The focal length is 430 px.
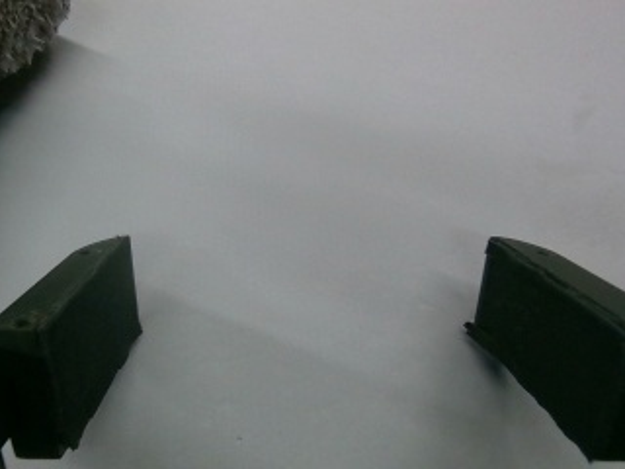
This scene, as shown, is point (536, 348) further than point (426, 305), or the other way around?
point (426, 305)

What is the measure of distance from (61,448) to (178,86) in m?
0.11

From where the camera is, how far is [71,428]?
0.06 m

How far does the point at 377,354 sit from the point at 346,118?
73mm

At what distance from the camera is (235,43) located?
0.15 metres

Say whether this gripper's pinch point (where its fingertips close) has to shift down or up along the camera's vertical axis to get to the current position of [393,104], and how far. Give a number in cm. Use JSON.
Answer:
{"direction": "up", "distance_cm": 4.8}

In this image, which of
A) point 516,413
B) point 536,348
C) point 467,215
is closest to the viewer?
point 536,348

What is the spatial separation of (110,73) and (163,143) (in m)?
0.04

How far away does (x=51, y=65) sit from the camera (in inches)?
5.50

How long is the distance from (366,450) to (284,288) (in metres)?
0.04

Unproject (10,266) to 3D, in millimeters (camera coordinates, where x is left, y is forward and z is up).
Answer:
(82, 108, -9)

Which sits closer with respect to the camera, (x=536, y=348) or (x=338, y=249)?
(x=536, y=348)

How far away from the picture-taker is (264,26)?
0.502 feet

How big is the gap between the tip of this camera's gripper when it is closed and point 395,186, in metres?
0.04

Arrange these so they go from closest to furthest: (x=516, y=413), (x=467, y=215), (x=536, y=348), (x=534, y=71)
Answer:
(x=536, y=348), (x=516, y=413), (x=467, y=215), (x=534, y=71)

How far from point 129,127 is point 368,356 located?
9.8 cm

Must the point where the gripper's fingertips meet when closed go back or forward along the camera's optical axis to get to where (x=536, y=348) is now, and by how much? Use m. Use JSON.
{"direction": "back", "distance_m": 0.035}

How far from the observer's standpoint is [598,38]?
0.16 meters

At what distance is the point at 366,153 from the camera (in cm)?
13.0

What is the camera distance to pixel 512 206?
12.4cm

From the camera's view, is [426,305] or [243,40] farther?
[243,40]

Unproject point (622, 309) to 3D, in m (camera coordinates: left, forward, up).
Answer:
(-0.044, 0.065, -0.011)

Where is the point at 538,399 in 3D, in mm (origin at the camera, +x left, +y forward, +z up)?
(-39, 77, -29)

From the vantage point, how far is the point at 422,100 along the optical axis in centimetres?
14.1

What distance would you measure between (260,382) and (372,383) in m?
0.03

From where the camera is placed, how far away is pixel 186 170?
4.86 inches

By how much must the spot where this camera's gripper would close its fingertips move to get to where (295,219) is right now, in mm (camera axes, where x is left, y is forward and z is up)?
(3, 6, 11)
